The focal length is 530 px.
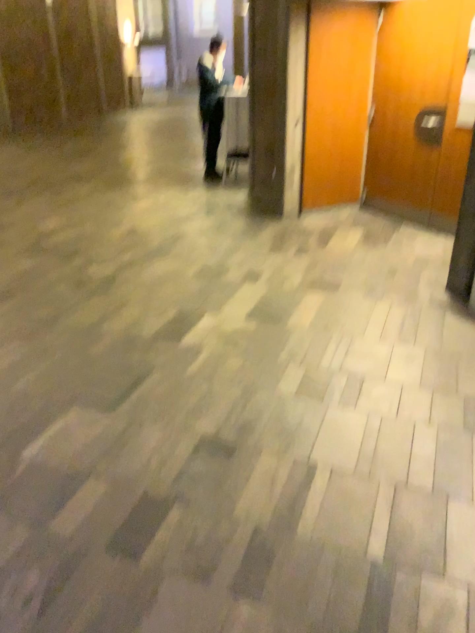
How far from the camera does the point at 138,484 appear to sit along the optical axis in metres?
2.30

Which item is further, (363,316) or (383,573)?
(363,316)

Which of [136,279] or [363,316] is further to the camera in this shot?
[136,279]

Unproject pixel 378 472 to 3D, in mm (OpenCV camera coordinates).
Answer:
(633, 725, 2342)

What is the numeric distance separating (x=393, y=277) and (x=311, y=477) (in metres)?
2.72

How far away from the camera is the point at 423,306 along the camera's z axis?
4.02 metres

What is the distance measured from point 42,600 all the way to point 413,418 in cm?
187

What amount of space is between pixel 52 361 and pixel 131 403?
0.76 meters

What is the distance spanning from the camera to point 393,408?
2785 mm

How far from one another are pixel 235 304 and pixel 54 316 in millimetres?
1362

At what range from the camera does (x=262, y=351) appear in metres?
3.39

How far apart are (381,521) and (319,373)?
115 cm

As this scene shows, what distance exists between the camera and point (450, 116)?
4.81m

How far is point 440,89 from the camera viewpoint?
4902 millimetres

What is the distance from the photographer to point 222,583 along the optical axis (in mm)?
1836

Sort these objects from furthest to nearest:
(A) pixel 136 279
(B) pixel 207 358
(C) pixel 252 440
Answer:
1. (A) pixel 136 279
2. (B) pixel 207 358
3. (C) pixel 252 440

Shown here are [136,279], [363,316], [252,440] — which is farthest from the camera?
[136,279]

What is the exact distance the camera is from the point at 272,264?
4.86 metres

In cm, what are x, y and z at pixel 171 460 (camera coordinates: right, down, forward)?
(-31, 70, 244)

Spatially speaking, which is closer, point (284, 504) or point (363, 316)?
point (284, 504)

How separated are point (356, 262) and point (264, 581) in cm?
355

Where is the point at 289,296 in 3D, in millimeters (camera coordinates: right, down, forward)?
(423, -103, 4195)

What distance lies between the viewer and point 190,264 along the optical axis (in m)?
4.94
